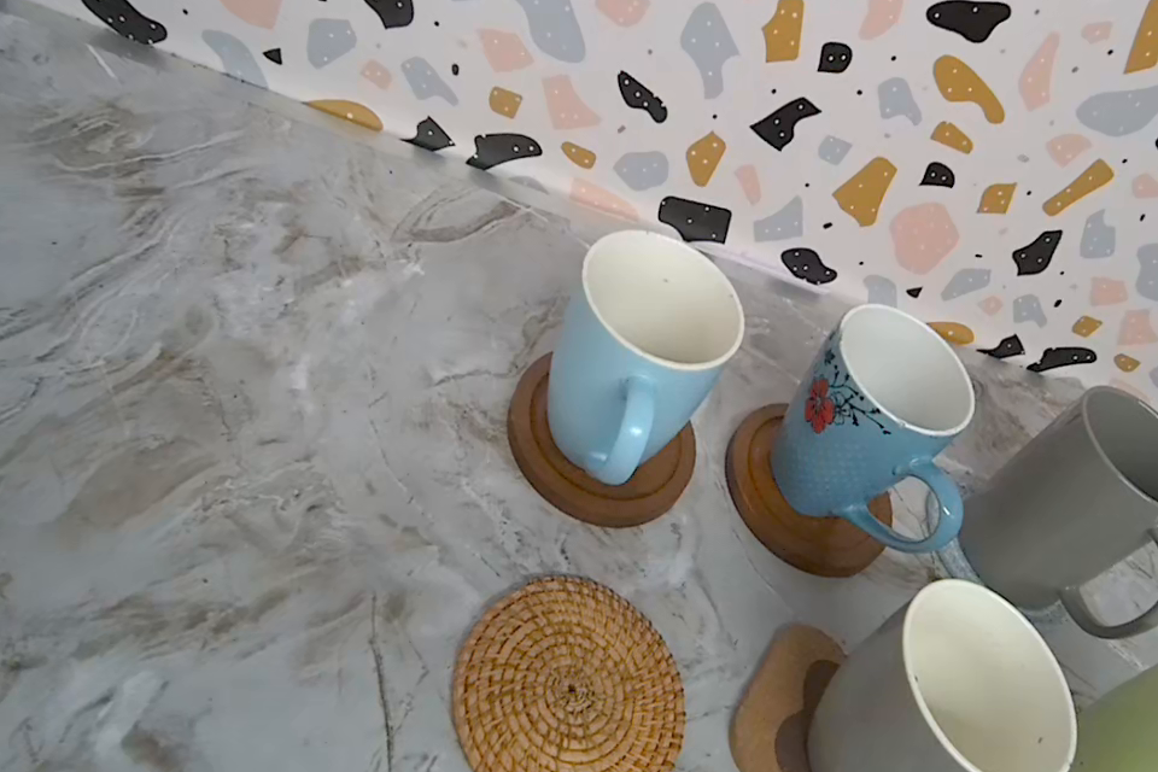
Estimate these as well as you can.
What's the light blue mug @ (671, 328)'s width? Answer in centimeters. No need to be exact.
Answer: about 7cm
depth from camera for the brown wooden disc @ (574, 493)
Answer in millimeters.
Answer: about 420mm
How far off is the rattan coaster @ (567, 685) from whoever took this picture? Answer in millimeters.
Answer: about 365mm
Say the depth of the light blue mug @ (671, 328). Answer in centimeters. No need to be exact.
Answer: about 42cm
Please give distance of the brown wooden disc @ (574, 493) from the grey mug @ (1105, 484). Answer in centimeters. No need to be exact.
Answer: about 28cm
